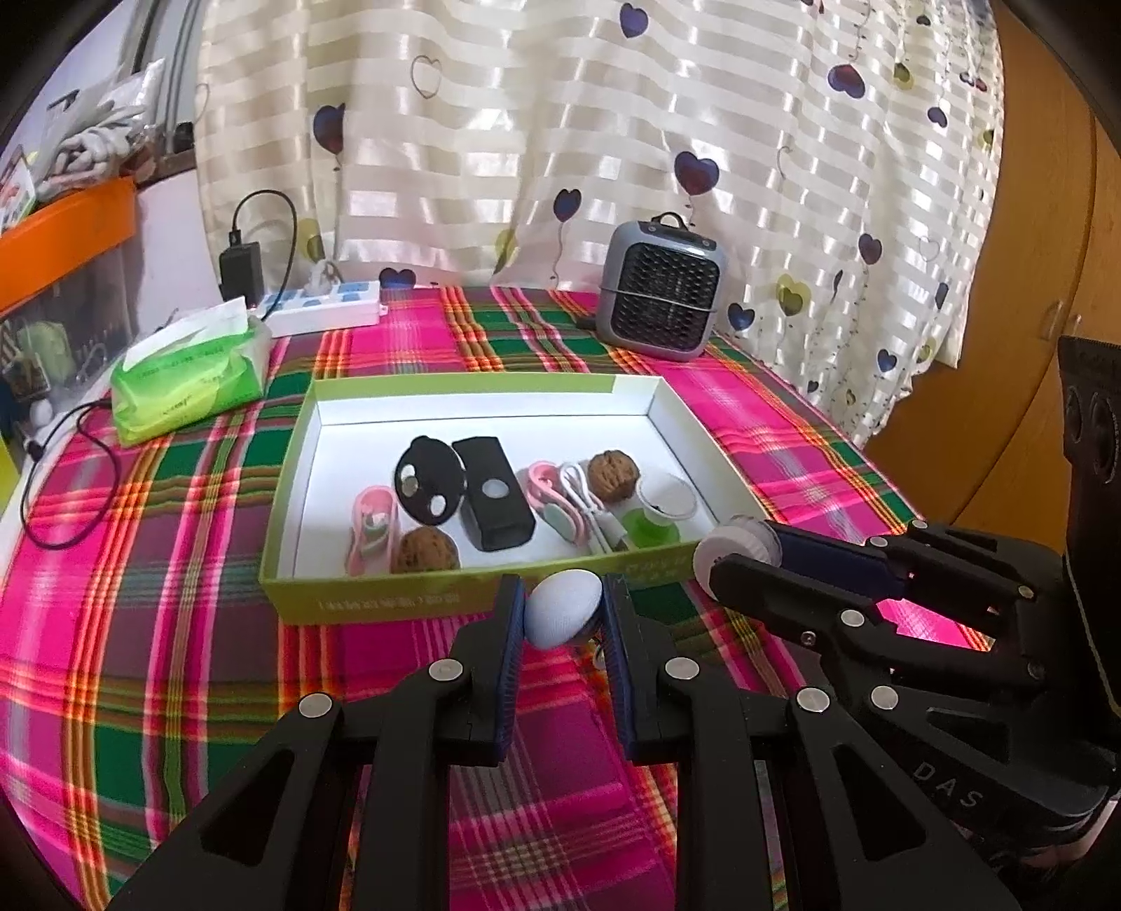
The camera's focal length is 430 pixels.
(1) Dragging the mouse pointer from the white-and-green cup seen at (663,509) to the power strip seen at (323,312) in this image, which way would it move, right or left?
Solution: left
(2) In the camera's view, which way would the power strip seen at (323,312) need to slide to line up with the grey heater seen at (663,302): left or right?
Solution: right
